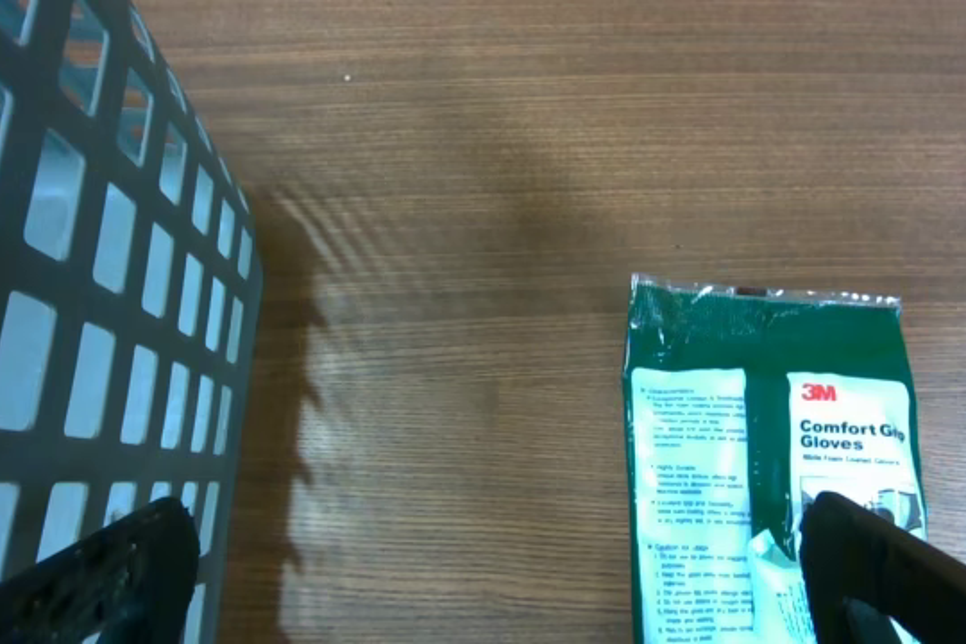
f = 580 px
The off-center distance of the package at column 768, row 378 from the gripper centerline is 12.3 centimeters right.
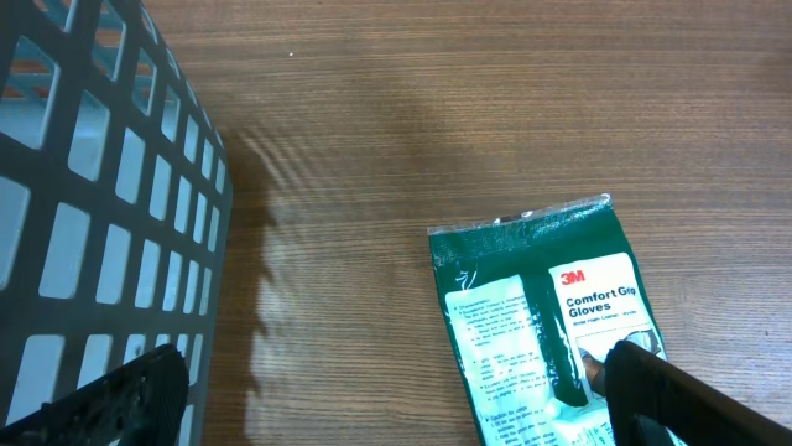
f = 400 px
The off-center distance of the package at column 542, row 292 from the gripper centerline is 9.4 centimeters right.
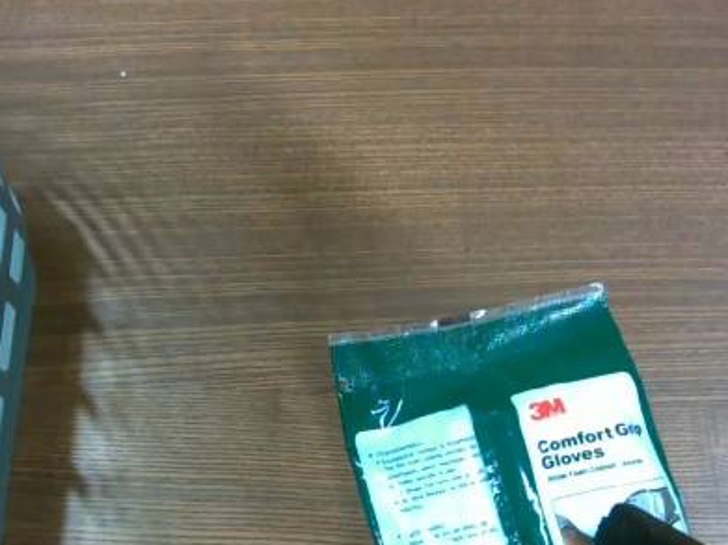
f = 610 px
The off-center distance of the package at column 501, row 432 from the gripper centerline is 9.4 centimeters right.
